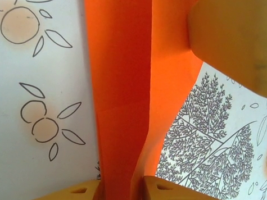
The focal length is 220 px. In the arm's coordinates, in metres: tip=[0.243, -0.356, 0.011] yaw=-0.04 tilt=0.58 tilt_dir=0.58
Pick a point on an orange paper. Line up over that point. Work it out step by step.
Orange paper: pixel (125, 83)
Going straight down, the gripper lands at: (119, 186)
Error right in the picture ≈ 0.001 m
Error up in the picture ≈ 0.044 m
Picture right, in the arm's axes = (cos(yaw), sin(yaw)) = (cos(-0.04), sin(-0.04)) = (0.999, -0.040)
Picture up, in the arm's axes = (-sin(yaw), cos(yaw)) = (0.040, 0.999)
Move = error right × picture right + error up × picture up = 0.001 × (0.999, -0.040) + 0.044 × (0.040, 0.999) = (0.003, 0.044) m
Target = tip + move = (0.243, -0.356) + (0.003, 0.044) = (0.246, -0.312) m
Length of the move = √(0.003² + 0.044²) = 0.044 m
Lined up before the move (within 0.02 m)? 0.044 ≥ 0.02, so no
